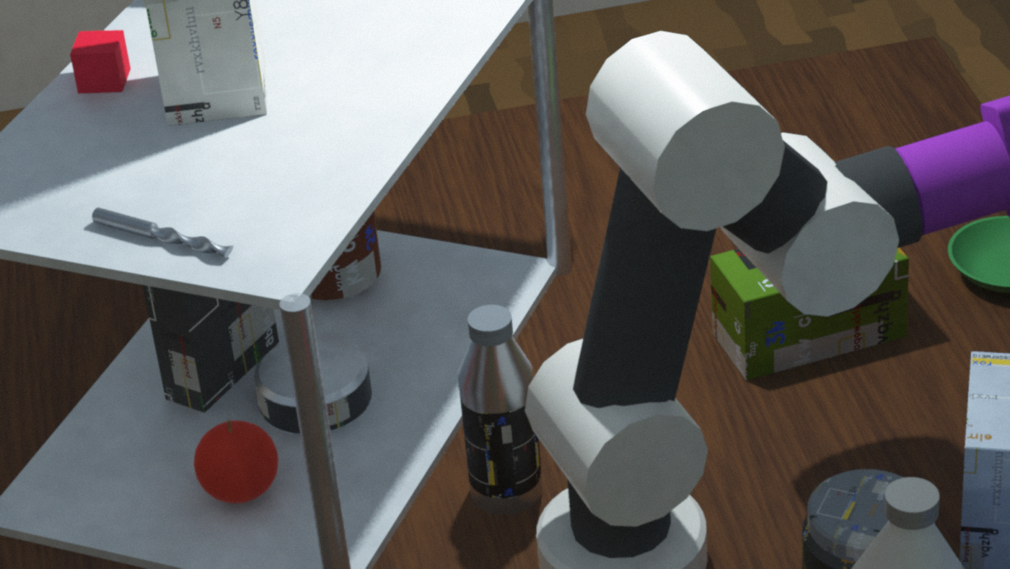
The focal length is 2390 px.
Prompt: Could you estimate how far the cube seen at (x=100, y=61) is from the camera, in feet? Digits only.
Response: 5.5

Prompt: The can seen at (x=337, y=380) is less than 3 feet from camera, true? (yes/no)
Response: No.

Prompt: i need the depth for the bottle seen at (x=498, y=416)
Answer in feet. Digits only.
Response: 5.4

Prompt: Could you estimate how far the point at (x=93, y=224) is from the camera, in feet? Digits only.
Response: 5.1

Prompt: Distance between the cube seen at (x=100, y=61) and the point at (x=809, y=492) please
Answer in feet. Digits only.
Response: 1.9

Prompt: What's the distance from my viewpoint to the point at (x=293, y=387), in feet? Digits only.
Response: 4.9

